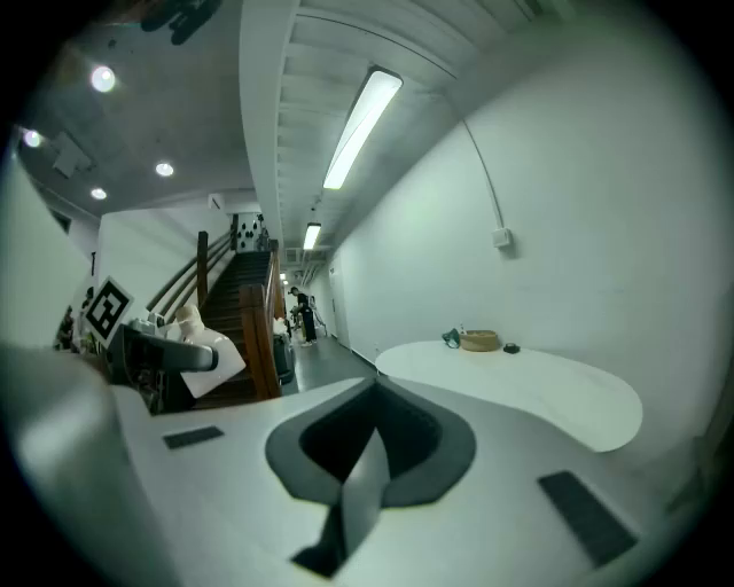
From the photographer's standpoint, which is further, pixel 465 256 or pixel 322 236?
pixel 322 236

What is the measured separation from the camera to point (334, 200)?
7.967 feet

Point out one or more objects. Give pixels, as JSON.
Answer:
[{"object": "table", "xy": [552, 394]}]

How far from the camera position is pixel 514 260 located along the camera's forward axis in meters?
0.717

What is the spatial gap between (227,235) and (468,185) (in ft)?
17.827

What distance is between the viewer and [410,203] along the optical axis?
1.406 metres

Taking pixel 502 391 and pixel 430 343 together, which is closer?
pixel 502 391

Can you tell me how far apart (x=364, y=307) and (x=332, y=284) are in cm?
187.7

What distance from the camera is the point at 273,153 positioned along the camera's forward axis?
43.57 inches

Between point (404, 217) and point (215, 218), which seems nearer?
point (404, 217)

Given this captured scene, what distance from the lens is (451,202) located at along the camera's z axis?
1.020 metres

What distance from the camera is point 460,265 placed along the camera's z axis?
40.62 inches

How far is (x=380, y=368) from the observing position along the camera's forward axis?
33.48 inches

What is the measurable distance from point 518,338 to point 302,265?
4374 millimetres

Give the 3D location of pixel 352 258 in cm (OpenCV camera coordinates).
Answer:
(-27.5, -55.7, 280.1)

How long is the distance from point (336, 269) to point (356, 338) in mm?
1579

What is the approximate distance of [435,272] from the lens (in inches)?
48.86

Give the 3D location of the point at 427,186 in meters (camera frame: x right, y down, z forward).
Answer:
(0.451, -0.830, 1.192)
